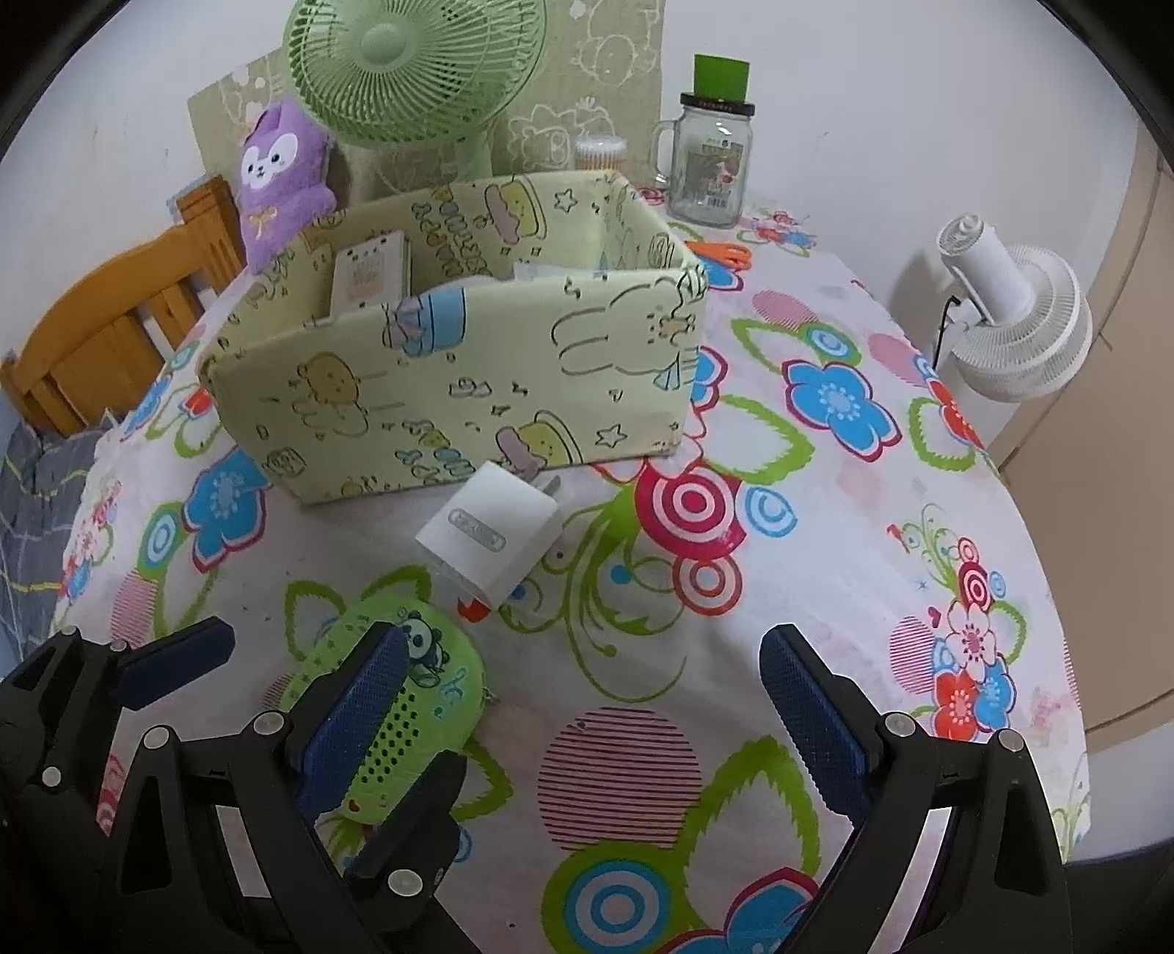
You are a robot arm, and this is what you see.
versus the purple plush near <279, 213>, the white charger cube near <495, 528> in camera depth: closer
The purple plush near <279, 213> is placed, relative to the white charger cube near <495, 528>, to the left in this shot.
the depth move for the yellow cartoon-print box near <572, 365> to reach the purple plush near <279, 213>, relative to the camera, is farther
To place the yellow cartoon-print box near <572, 365> at the purple plush near <279, 213>, the robot would have to move it horizontally to the left in the image.
